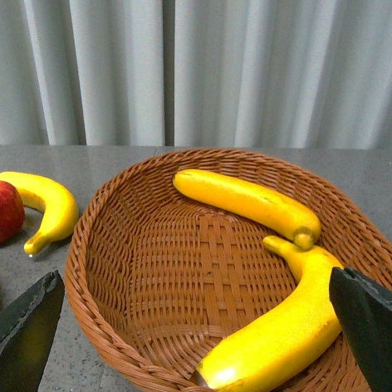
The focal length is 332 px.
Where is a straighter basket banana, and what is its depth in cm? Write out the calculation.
Location: (246, 202)
Edges: (242, 216), (257, 184)
Apparent size = √((257 − 242)² + (216 − 184)²) = 35 px
Physical size ≈ 3.9 cm
Distance = focal length × physical size / apparent size = 332 × 3.9 / 35 = 37.0 cm
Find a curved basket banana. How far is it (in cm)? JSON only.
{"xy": [284, 333], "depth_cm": 20.9}
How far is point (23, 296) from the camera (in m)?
0.085
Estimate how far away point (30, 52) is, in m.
0.594
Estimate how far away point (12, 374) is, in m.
0.073
